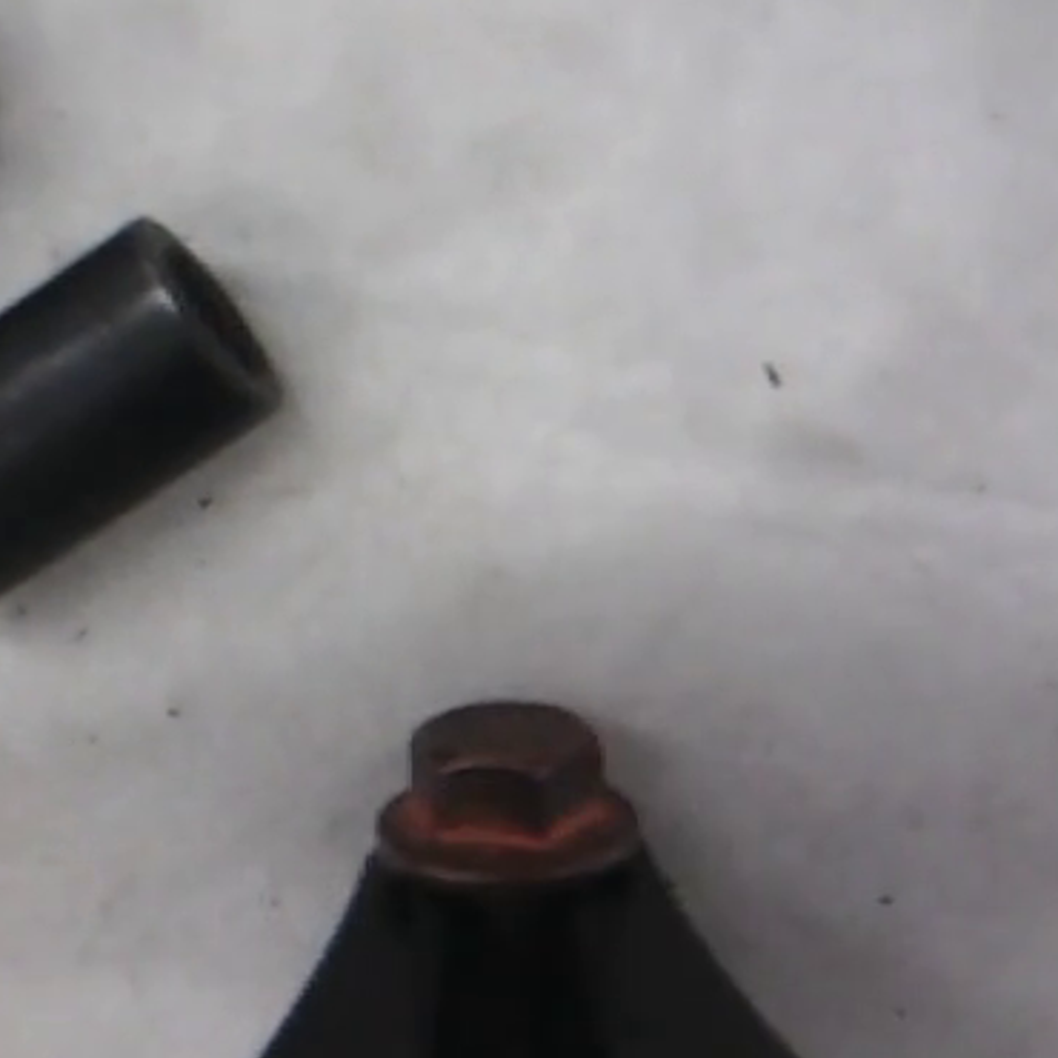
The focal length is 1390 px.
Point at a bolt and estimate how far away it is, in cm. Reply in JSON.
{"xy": [504, 807], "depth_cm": 10.2}
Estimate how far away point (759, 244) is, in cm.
10.8
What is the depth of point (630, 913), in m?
0.101
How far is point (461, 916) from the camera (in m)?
0.099
